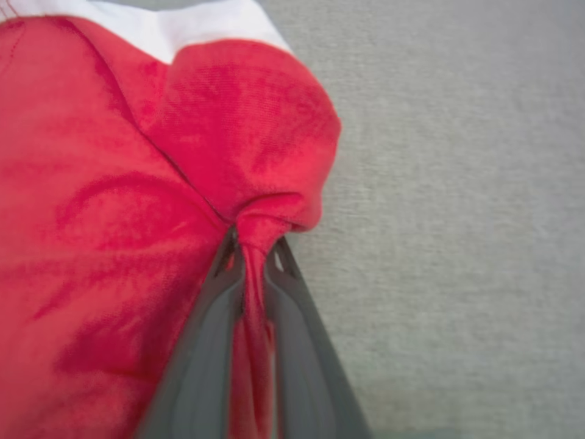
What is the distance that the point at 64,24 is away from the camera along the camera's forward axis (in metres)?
0.143

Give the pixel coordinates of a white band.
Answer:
(143, 24)

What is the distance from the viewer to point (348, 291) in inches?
4.71

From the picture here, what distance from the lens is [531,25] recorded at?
202 mm

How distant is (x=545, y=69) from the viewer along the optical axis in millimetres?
184

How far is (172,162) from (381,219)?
0.093 metres

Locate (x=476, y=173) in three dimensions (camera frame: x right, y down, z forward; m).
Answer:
(0.085, -0.022, 0.147)

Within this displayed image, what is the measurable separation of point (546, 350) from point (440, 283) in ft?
0.155

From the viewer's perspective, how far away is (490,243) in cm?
13.5

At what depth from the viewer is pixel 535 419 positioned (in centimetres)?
11.4

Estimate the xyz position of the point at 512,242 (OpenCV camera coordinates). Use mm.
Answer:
(94, 10, 136)

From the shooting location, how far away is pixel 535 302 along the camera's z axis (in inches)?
5.05

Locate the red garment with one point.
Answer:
(52, 213)

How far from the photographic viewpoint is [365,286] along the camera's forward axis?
12.1cm

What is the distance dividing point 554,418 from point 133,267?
16.8 cm

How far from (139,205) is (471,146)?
0.156 meters

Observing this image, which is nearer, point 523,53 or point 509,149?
point 509,149

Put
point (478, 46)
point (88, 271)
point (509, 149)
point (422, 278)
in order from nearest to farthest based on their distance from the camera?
1. point (88, 271)
2. point (422, 278)
3. point (509, 149)
4. point (478, 46)

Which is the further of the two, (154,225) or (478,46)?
(478,46)
